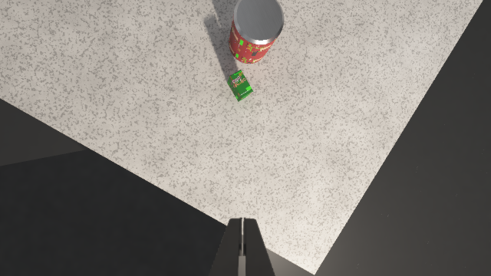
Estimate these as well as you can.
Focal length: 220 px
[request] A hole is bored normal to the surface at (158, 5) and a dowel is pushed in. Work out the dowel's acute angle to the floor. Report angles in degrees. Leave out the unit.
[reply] 90
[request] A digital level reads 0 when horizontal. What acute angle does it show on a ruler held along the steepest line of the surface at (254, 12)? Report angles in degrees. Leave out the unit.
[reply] 0
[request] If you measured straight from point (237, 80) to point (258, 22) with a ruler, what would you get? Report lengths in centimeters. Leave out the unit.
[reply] 9.0
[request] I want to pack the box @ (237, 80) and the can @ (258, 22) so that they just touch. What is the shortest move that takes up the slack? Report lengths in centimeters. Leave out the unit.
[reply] 2.9
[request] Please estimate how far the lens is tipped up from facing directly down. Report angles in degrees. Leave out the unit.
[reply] 9
